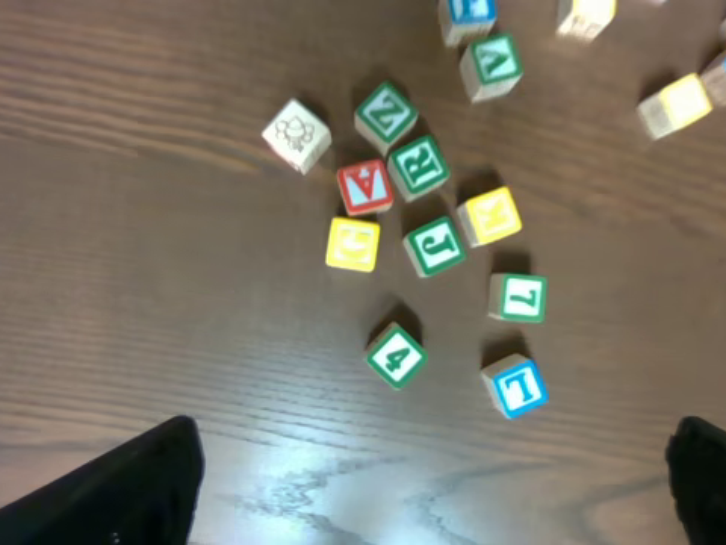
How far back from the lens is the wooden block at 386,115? 0.309 metres.
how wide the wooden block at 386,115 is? 0.034 metres.
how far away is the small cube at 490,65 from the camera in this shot 0.319 metres.
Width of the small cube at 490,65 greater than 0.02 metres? Yes.
